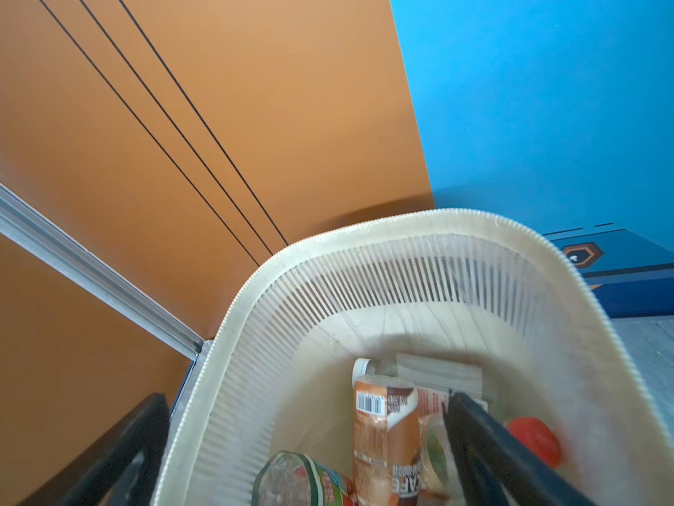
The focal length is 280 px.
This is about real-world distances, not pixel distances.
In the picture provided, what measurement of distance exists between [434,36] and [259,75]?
0.15 meters

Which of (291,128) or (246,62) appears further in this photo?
(291,128)

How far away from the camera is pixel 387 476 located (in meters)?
0.24

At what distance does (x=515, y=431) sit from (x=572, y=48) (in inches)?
10.53

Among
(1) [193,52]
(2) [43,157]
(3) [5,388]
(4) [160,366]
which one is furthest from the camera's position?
(4) [160,366]

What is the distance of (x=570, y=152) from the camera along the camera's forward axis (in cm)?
28.1

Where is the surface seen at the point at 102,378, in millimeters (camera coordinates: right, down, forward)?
(-457, 228, 509)

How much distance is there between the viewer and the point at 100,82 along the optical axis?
0.873ft

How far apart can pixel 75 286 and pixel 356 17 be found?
2.056 feet

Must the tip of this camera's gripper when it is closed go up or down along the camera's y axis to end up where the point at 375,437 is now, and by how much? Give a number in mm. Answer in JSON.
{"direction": "down", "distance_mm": 96}

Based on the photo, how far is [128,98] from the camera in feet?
0.91

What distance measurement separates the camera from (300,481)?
0.22 meters

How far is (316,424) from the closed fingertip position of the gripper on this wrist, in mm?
273

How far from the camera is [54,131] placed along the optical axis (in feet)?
1.03

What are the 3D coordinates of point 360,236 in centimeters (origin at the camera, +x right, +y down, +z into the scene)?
(1.9, -1.4, 25.5)

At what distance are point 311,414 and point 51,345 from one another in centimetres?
48.5

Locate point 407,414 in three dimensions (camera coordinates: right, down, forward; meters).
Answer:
(0.058, 0.127, 0.252)

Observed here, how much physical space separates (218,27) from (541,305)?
1.020 ft

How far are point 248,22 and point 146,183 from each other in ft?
0.81

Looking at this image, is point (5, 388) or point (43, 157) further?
point (5, 388)

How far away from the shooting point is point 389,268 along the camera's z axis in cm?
27.4

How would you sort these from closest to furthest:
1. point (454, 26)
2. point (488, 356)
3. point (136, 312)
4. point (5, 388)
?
point (454, 26)
point (488, 356)
point (5, 388)
point (136, 312)

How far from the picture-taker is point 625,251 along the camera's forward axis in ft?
1.17

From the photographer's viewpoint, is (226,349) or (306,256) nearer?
(226,349)

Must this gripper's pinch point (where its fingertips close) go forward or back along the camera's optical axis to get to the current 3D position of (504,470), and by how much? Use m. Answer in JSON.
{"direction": "back", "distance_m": 0.021}

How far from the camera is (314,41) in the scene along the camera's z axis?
0.757ft

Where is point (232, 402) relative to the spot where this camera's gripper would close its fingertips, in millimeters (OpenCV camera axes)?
(-75, 68, 135)
